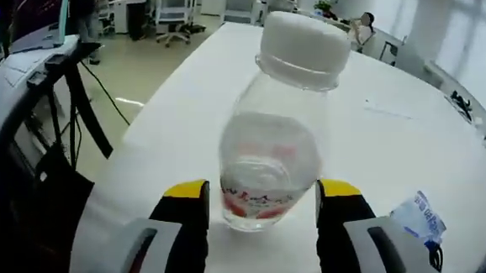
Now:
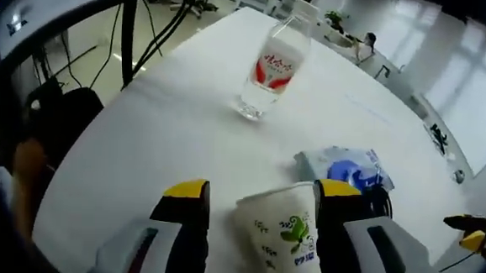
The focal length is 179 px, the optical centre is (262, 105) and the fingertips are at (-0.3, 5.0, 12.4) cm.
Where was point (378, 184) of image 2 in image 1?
[434, 241]
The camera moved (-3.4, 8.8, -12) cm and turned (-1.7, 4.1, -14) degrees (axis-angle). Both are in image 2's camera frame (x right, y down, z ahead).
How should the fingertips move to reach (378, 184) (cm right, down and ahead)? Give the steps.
Same point in image 1: (434, 241)
Lens distortion: too large to triangulate
Depth ≈ 21.2 cm
Right of the camera ≈ 17.9 cm
Down from the camera ≈ 12.2 cm
Offset = (right, down, depth) − fingertips = (17.9, 12.2, 21.2) − (-0.3, 5.0, 12.4) = (18.2, 7.2, 8.8) cm
If I closed now, would that point be between the fingertips? no
